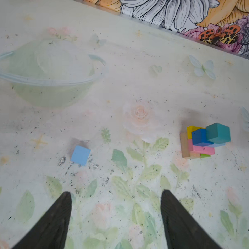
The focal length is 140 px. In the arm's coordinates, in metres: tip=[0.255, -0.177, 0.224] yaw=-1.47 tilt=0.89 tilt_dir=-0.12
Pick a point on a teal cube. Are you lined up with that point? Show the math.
Teal cube: at (218, 132)
Going straight down, the gripper lands at: (89, 188)
Gap right in the image ~ 0.237 m
Gap up in the image ~ 0.094 m
Image right, in the arm's axes = (cos(yaw), sin(yaw)) = (cos(-1.47), sin(-1.47)) = (0.101, -0.995)
Image up, in the arm's axes = (-sin(yaw), cos(yaw)) = (0.995, 0.101)
Move = gap right * image right + gap up * image up = 0.237 * (0.101, -0.995) + 0.094 * (0.995, 0.101) = (0.117, -0.226) m
Goal = tip + move = (0.255, -0.177) + (0.117, -0.226) = (0.372, -0.403) m
Distance to move = sqrt(0.117**2 + (-0.226)**2) = 0.254 m
Lined up (within 0.02 m)? 0.254 >= 0.02, so no
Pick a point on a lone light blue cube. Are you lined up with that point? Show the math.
Lone light blue cube: at (81, 154)
Going straight down, the gripper lands at: (89, 188)
Gap right in the image ~ -0.022 m
Gap up in the image ~ 0.058 m
Image right, in the arm's axes = (cos(yaw), sin(yaw)) = (cos(-1.47), sin(-1.47)) = (0.101, -0.995)
Image up, in the arm's axes = (-sin(yaw), cos(yaw)) = (0.995, 0.101)
Move = gap right * image right + gap up * image up = -0.022 * (0.101, -0.995) + 0.058 * (0.995, 0.101) = (0.055, 0.028) m
Goal = tip + move = (0.255, -0.177) + (0.055, 0.028) = (0.310, -0.149) m
Distance to move = sqrt(0.055**2 + 0.028**2) = 0.062 m
Lined up (within 0.02 m)? 0.062 >= 0.02, so no
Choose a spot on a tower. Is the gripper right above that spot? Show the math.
Tower: at (203, 140)
Going straight down, the gripper lands at: (89, 188)
Gap right in the image ~ 0.230 m
Gap up in the image ~ 0.086 m
Image right, in the arm's axes = (cos(yaw), sin(yaw)) = (cos(-1.47), sin(-1.47)) = (0.101, -0.995)
Image up, in the arm's axes = (-sin(yaw), cos(yaw)) = (0.995, 0.101)
Move = gap right * image right + gap up * image up = 0.230 * (0.101, -0.995) + 0.086 * (0.995, 0.101) = (0.109, -0.220) m
Goal = tip + move = (0.255, -0.177) + (0.109, -0.220) = (0.364, -0.397) m
Distance to move = sqrt(0.109**2 + (-0.220)**2) = 0.246 m
Lined up (within 0.02 m)? 0.246 >= 0.02, so no
